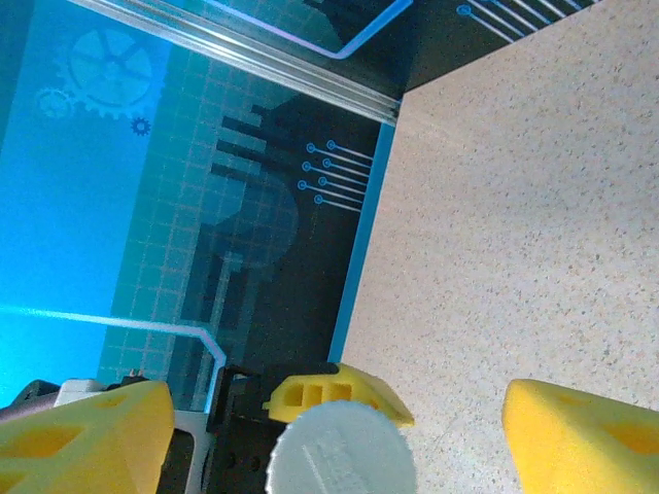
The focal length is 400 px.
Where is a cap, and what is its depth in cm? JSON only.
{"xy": [342, 457], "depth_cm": 11.4}
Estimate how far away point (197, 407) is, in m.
0.733
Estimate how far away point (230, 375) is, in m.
0.216
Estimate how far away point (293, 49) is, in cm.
69.3
